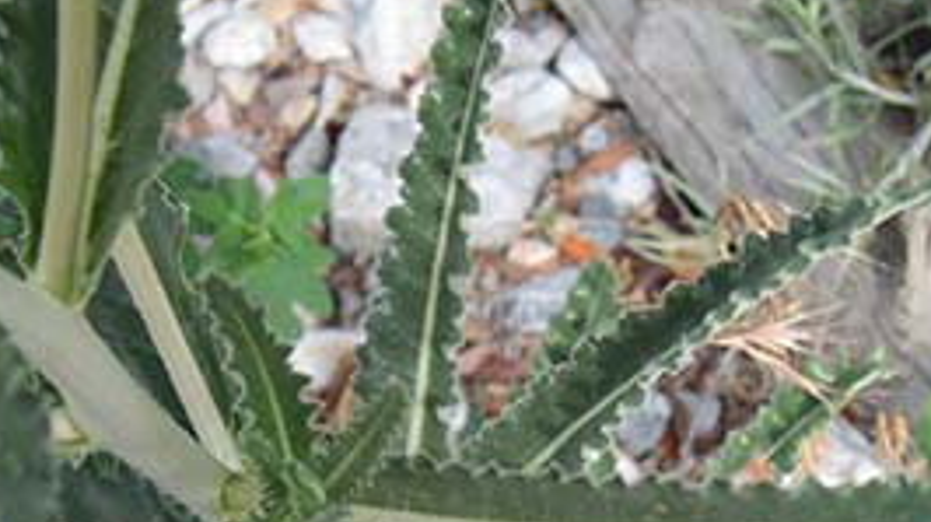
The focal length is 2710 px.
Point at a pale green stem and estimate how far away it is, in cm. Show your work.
Position in the image: (173, 345)
Opposite edges: (124, 229), (232, 467)
Size in the image = √((232 − 124)² + (467 − 229)²) = 261 px
Actual size ≈ 4.0 cm
Depth = focal length × actual size / size in the image = 2710 × 4.0 / 261 = 41.5 cm
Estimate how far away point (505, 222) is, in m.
0.703
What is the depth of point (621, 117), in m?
0.717
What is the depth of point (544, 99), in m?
0.712
